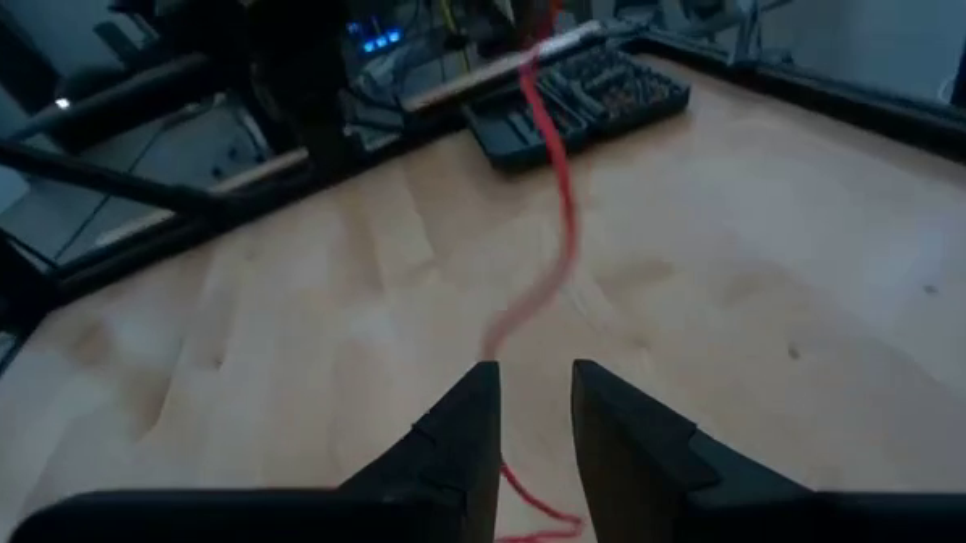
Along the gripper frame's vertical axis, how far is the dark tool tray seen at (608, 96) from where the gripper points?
56 millimetres up
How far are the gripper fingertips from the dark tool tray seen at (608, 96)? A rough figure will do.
425 millimetres
